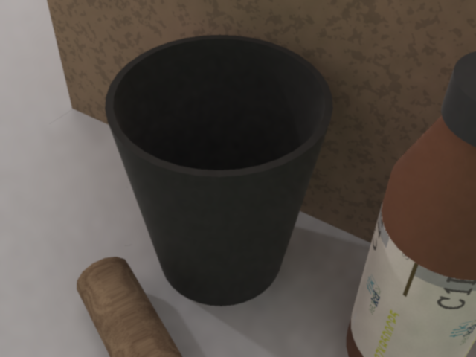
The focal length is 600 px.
<question>Taking depth into account, what's the distance between the surface at (129,199) and the surface at (9,143) in millimeters?</question>
<answer>Approximately 87 mm.</answer>
<question>Can you tell how far the surface at (146,239) is from the camera in millimeters?</question>
<answer>300 mm.</answer>
<question>From this vantage point, how far off is the cup located at (219,129) in millimeters?</question>
<answer>Its depth is about 281 mm.</answer>
<question>Please report the distance between the lens and the surface at (179,157). Report lengths in millimeters.</question>
<answer>That's 282 mm.</answer>
